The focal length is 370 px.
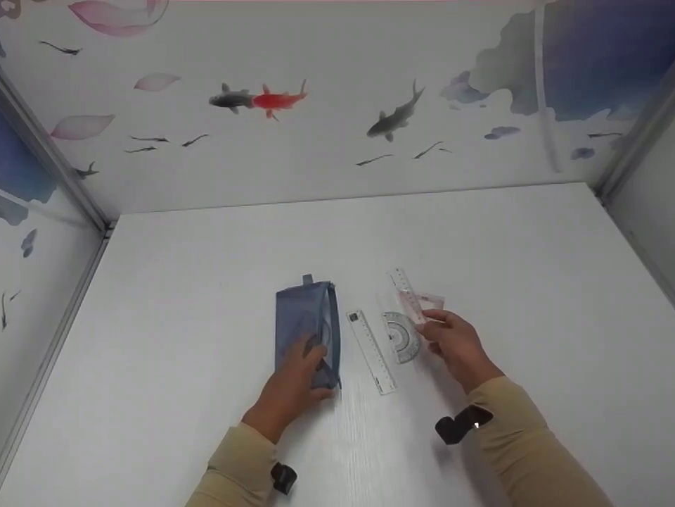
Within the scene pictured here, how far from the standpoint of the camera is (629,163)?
2.809ft

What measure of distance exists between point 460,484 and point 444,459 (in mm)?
34

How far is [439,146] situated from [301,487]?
68.3cm

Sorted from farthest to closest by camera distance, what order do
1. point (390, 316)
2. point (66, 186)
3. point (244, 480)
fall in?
1. point (66, 186)
2. point (390, 316)
3. point (244, 480)

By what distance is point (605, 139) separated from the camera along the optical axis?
837 millimetres

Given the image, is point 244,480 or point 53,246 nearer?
point 244,480

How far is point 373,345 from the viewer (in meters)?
0.668

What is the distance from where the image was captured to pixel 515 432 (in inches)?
17.85

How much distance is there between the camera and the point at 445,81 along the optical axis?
709 mm

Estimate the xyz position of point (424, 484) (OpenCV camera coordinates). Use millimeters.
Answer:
(119, 319, 536)

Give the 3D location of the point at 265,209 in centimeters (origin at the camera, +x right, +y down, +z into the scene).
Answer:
(-17.5, -10.7, 89.2)

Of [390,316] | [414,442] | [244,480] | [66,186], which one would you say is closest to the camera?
[244,480]

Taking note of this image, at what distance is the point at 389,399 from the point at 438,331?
14.2cm

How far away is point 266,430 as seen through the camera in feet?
1.538

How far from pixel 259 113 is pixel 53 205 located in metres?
0.501

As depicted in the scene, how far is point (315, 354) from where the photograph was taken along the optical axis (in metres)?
0.549

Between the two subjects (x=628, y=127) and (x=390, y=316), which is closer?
(x=390, y=316)

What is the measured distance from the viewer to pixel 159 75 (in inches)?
25.76

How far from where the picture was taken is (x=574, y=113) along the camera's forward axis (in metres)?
0.778

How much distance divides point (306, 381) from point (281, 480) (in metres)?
0.124

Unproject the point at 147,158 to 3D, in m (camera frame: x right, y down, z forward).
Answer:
(-0.424, -0.211, 0.789)

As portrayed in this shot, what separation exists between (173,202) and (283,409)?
608mm

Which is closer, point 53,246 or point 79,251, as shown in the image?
point 53,246
